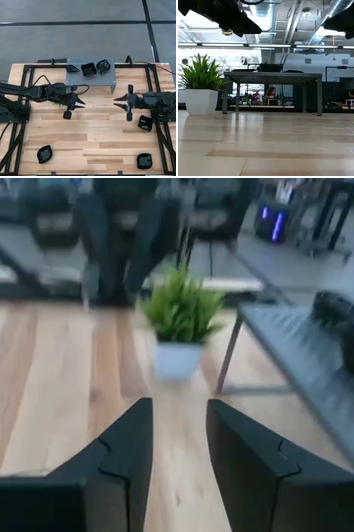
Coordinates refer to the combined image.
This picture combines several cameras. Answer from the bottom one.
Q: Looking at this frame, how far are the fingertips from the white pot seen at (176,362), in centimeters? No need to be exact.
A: Approximately 35 cm
